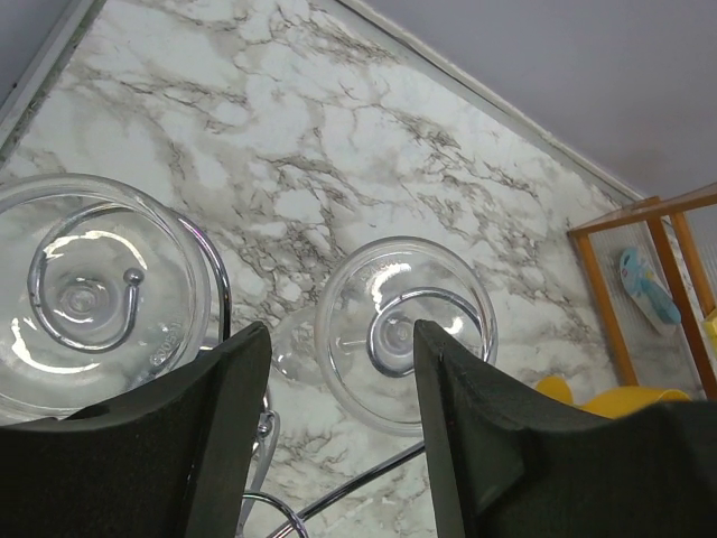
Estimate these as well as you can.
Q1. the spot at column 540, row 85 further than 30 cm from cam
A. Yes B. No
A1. A

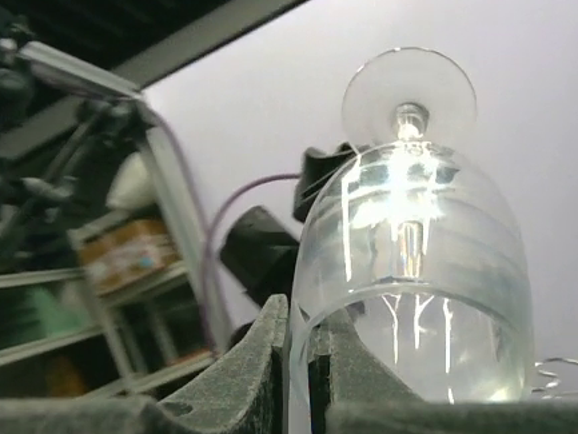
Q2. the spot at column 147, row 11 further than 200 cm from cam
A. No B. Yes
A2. B

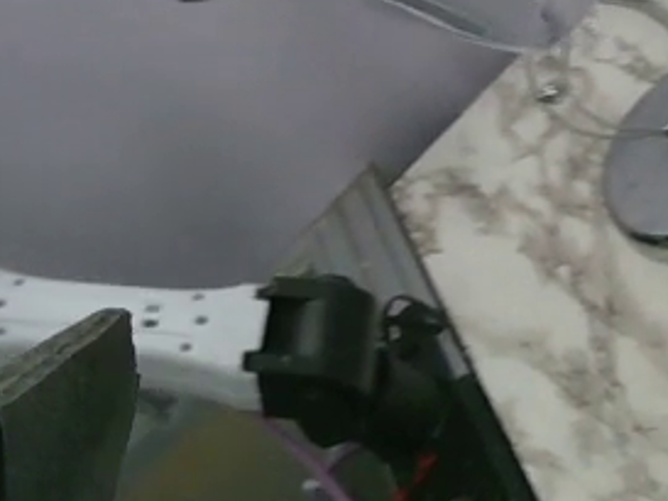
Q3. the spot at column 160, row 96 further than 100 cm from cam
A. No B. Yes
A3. A

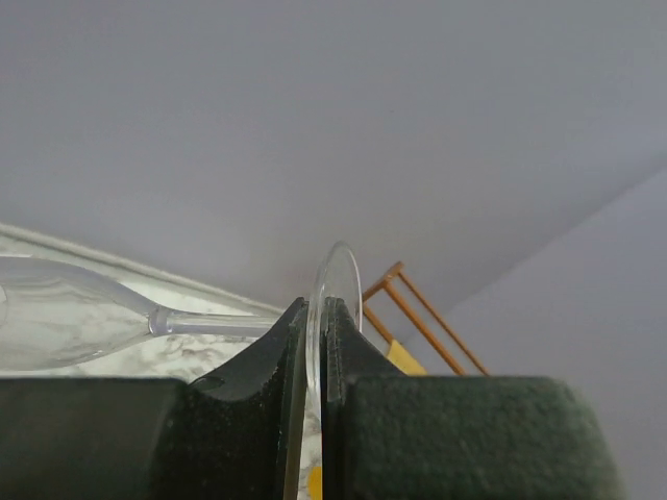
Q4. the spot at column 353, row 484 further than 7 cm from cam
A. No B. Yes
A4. A

